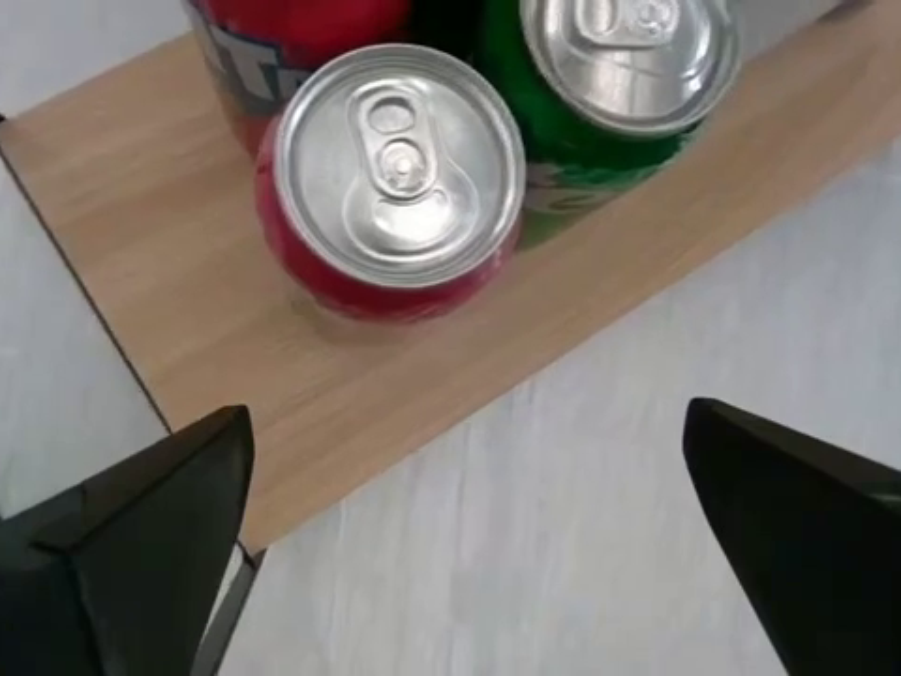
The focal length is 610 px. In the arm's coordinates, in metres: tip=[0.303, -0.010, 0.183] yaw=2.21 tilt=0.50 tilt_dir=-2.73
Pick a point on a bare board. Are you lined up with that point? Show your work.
Bare board: pixel (430, 404)
Where the gripper would land: (393, 428)
Offset right in the picture ≈ 0.015 m
Offset up in the picture ≈ 0.010 m
Picture right, in the arm's axes = (cos(yaw), sin(yaw)) = (cos(2.21), sin(2.21)) = (-0.597, 0.803)
Picture up, in the arm's axes = (-sin(yaw), cos(yaw)) = (-0.803, -0.597)
Move = offset right × picture right + offset up × picture up = 0.015 × (-0.597, 0.803) + 0.010 × (-0.803, -0.597) = (-0.017, 0.006) m
Target = tip + move = (0.303, -0.010) + (-0.017, 0.006) = (0.286, -0.004) m
Distance to move = √((-0.017)² + 0.006²) = 0.018 m
Lined up (within 0.02 m)? 0.018 < 0.02, so yes
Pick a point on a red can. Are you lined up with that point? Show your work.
Red can: pixel (397, 169)
Where the gripper would land: (393, 428)
Offset right in the picture ≈ -0.011 m
Offset up in the picture ≈ 0.059 m
Picture right, in the arm's axes = (cos(yaw), sin(yaw)) = (cos(2.21), sin(2.21)) = (-0.597, 0.803)
Picture up, in the arm's axes = (-sin(yaw), cos(yaw)) = (-0.803, -0.597)
Move = offset right × picture right + offset up × picture up = -0.011 × (-0.597, 0.803) + 0.059 × (-0.803, -0.597) = (-0.041, -0.044) m
Target = tip + move = (0.303, -0.010) + (-0.041, -0.044) = (0.262, -0.054) m
Distance to move = √((-0.041)² + (-0.044)²) = 0.060 m
Lined up (within 0.02 m)? 0.060 ≥ 0.02, so no
